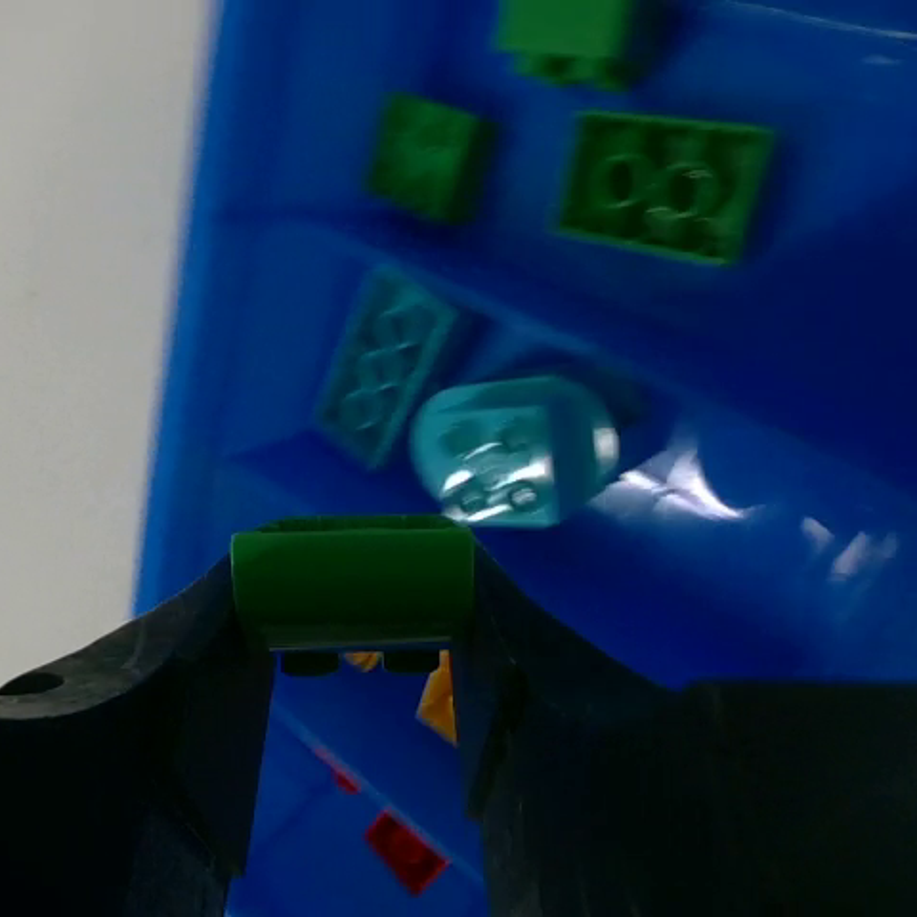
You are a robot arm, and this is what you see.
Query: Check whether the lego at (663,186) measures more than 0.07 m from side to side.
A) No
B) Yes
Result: A
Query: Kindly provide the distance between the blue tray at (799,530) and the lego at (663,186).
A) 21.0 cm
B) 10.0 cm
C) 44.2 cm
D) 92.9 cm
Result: B
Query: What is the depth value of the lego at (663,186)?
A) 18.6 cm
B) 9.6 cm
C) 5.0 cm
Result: A
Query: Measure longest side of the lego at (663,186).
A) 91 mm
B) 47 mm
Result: B
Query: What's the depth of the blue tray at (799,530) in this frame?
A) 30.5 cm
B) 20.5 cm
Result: B
